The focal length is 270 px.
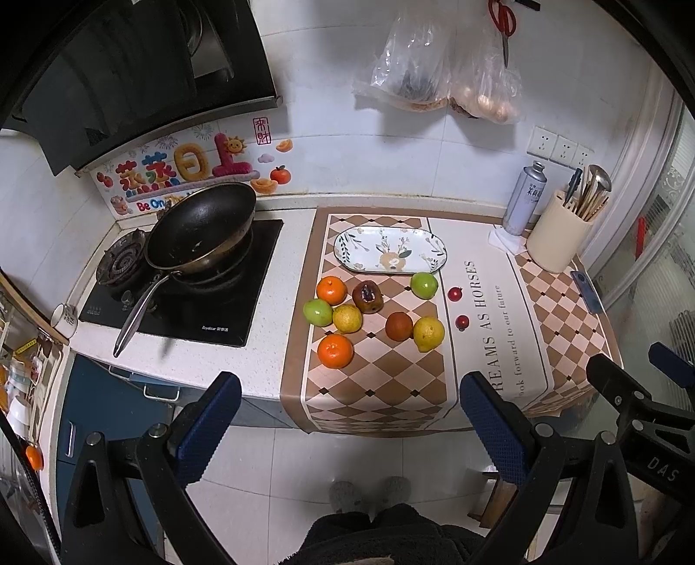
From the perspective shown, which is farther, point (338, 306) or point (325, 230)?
point (325, 230)

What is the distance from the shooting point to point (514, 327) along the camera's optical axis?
524mm

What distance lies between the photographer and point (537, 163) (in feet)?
1.76

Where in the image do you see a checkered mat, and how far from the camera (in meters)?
(378, 370), 0.486 meters

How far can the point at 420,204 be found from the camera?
2.469ft

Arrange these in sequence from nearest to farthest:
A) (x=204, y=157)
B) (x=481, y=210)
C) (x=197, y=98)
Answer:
(x=197, y=98)
(x=204, y=157)
(x=481, y=210)

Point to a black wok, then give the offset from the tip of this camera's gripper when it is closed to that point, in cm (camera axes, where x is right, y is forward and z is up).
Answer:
(201, 225), offset (-41.2, 51.3, 22.9)

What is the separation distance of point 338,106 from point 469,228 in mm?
503

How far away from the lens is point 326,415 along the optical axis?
493 millimetres

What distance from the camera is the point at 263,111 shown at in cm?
53.3

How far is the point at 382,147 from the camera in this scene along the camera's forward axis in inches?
24.44

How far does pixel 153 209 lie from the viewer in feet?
2.53

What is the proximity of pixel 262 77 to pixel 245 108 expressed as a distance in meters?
0.09

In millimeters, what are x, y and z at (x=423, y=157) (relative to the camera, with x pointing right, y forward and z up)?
(201, 635, 373)

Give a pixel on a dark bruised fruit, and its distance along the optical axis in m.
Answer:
(368, 297), 0.516 m

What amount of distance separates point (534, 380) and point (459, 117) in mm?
646

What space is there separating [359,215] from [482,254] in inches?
14.61

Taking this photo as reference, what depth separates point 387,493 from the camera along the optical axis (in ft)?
2.88

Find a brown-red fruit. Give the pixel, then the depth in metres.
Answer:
(398,326), 0.489 metres

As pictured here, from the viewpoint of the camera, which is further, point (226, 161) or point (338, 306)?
point (226, 161)

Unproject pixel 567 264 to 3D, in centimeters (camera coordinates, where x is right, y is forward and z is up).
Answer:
(64.7, 58.9, 9.0)

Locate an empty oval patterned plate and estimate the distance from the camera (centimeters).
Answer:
(390, 255), 64.7 centimeters
